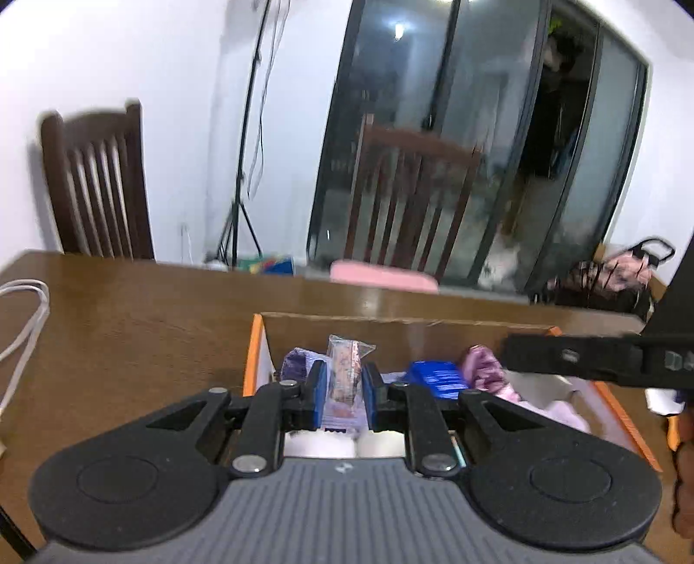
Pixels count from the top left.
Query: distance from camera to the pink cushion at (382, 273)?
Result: Looking through the camera, the pink cushion at (382, 273) is about 108 centimeters away.
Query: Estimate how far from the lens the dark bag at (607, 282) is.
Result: The depth of the dark bag at (607, 282) is 152 centimeters.
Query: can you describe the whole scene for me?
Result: a black gripper is reaching toward an open box full of mixed items on a brown table, with a clear plastic package between its fingers. two dark wooden chairs stand behind the table, in front of a white wall and tall glass doors. a thin black stand is near the wall, and part of another dark device shows on the right.
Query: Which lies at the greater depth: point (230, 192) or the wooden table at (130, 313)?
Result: Out of point (230, 192) and the wooden table at (130, 313), the one further from the camera is point (230, 192).
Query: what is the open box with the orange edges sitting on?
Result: the brown wooden table
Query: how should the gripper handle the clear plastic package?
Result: pinch it gently and lift it straight up so the thin plastic doesn't tear or snag on the other items.
